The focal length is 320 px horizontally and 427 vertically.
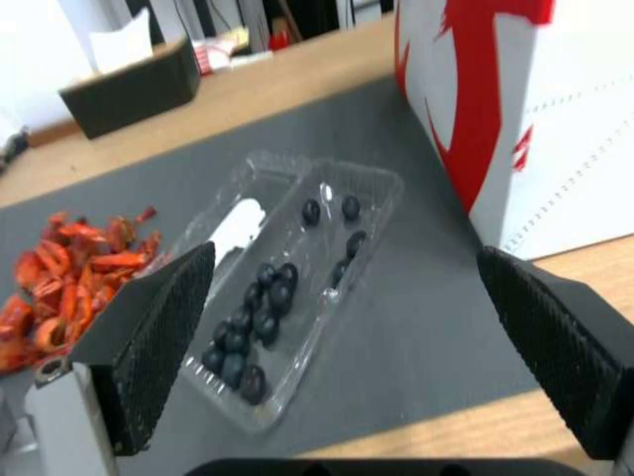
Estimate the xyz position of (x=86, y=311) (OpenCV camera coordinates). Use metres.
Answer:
(-0.204, 0.047, 0.279)

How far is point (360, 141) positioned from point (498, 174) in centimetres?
20.1

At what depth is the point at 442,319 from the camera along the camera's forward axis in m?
0.229

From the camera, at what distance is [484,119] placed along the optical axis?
215 millimetres

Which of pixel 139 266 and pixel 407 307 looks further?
pixel 139 266

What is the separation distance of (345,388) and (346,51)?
0.505 metres

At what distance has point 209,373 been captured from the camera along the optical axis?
229mm

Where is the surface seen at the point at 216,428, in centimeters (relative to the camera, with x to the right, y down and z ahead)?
(-7.1, 9.8, 22.2)

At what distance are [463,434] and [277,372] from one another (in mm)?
125

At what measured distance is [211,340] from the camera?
0.870ft

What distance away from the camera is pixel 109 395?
0.068 meters

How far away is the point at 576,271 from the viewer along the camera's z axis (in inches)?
9.00

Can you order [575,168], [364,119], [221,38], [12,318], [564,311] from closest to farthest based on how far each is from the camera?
[564,311]
[575,168]
[12,318]
[364,119]
[221,38]

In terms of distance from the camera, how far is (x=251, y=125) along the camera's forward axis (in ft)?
1.624

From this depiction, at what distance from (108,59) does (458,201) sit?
675 millimetres

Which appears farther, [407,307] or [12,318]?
[12,318]

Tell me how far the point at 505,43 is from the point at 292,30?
104.08 inches

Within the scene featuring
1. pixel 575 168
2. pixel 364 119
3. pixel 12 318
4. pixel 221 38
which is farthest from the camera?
pixel 221 38

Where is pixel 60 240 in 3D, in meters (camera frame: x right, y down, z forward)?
(-0.300, 0.001, 0.368)

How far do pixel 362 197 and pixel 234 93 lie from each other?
37.5 cm

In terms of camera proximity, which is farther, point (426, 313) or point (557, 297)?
point (426, 313)

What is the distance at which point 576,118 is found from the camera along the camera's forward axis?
7.35 inches

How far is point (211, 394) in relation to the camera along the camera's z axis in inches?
8.75
